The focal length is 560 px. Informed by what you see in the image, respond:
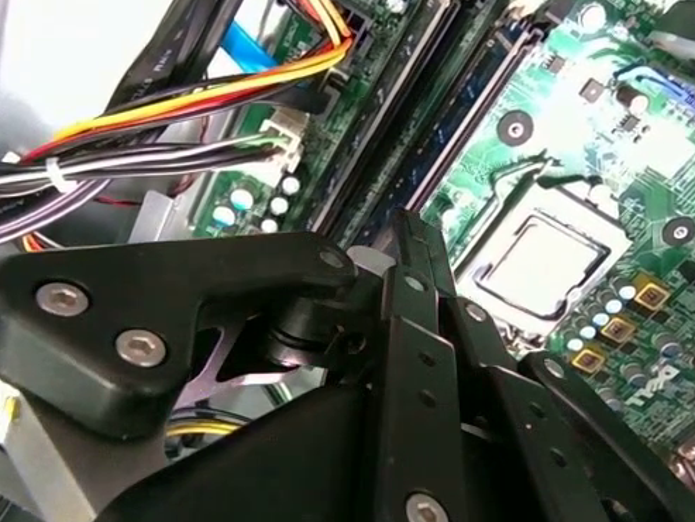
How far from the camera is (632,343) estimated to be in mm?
227

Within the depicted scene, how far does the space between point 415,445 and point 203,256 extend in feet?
0.160

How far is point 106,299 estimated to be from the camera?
77 millimetres

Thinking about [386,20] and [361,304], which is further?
[386,20]

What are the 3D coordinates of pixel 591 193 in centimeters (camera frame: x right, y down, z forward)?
(8.5, -2.3, 19.2)

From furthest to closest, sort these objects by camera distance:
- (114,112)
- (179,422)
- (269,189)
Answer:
1. (179,422)
2. (269,189)
3. (114,112)

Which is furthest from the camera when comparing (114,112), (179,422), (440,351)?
(179,422)

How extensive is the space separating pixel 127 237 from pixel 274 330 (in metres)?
0.144

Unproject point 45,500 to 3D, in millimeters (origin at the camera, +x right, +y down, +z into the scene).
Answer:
(-37, 29, 68)

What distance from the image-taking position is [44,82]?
0.678 ft

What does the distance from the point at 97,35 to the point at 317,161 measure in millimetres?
88

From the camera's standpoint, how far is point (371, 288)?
0.124 m

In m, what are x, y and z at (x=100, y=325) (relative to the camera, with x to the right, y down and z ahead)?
(-0.032, 0.008, 0.073)

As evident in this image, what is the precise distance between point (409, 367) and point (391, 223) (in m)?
0.082

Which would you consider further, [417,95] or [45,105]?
[45,105]

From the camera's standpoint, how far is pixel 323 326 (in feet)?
0.361

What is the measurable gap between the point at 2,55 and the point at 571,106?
19.7 cm

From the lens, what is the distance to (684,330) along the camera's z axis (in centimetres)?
22.2

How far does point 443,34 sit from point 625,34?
57 millimetres

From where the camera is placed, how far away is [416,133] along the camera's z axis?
0.179m

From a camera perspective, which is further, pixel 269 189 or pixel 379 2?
pixel 269 189

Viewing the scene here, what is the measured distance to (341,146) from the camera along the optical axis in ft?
0.604

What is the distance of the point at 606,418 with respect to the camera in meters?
0.108
